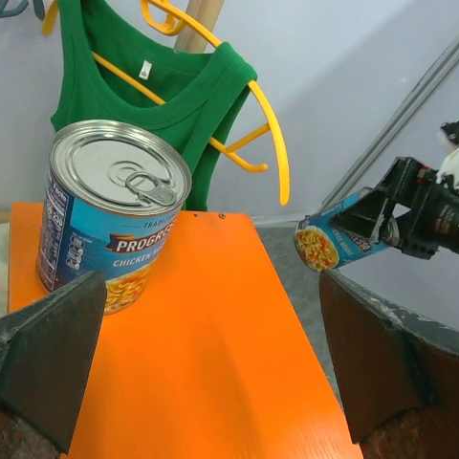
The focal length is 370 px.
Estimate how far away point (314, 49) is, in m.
0.647
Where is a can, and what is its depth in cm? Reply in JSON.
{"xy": [118, 182], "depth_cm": 21.7}
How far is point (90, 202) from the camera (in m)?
0.190
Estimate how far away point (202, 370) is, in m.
0.276
